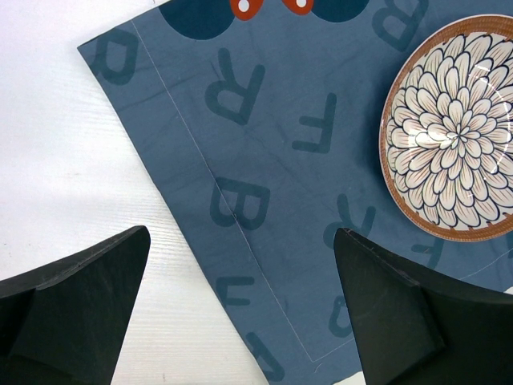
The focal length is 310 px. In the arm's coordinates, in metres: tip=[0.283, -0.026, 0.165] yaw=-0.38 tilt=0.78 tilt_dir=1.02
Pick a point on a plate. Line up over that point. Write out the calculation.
Plate: at (454, 128)
Spot straight below the gripper: (221, 197)
Gap right in the image ≈ 0.230 m
Gap up in the image ≈ 0.066 m
Image right, in the arm's axes = (cos(yaw), sin(yaw)) = (cos(-0.38), sin(-0.38)) = (0.929, -0.371)
Image up, in the arm's axes = (-sin(yaw), cos(yaw)) = (0.371, 0.929)
Move = gap right × image right + gap up × image up = 0.230 × (0.929, -0.371) + 0.066 × (0.371, 0.929) = (0.238, -0.024) m
Goal = tip + move = (0.283, -0.026) + (0.238, -0.024) = (0.521, -0.050) m
Length of the move = √(0.238² + (-0.024)²) = 0.239 m
Already lined up (within 0.02 m)? 0.239 ≥ 0.02, so no
